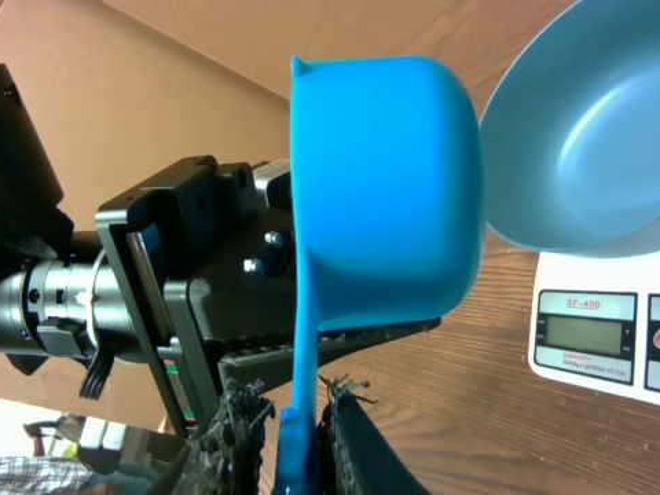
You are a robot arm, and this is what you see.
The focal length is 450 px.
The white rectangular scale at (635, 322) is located 27.0 centimeters from the end effector's fingertips.
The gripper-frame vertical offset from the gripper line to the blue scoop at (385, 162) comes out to 4.6 centimeters up.
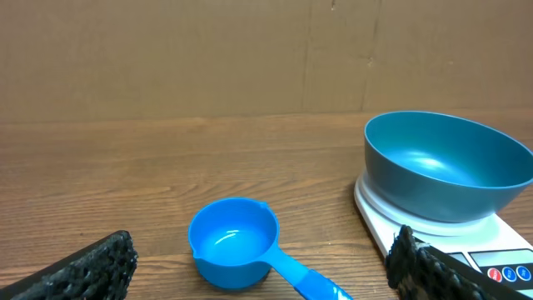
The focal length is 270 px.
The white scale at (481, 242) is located 29.9 centimeters from the end effector's fingertips.
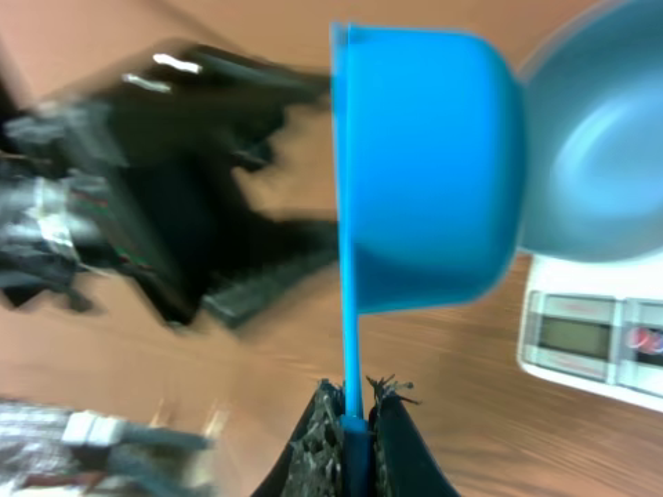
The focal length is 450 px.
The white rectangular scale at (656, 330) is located 24.3 centimeters from the end effector's fingertips.
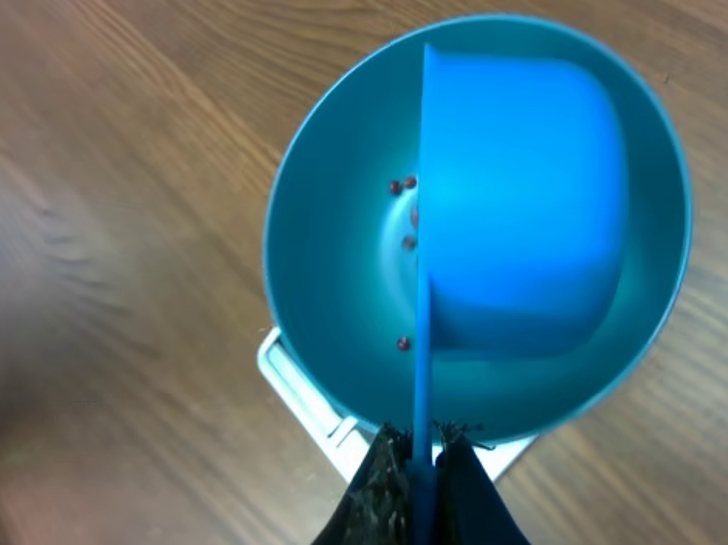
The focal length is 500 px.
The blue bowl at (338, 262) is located 16.6 centimeters from the end effector's fingertips.
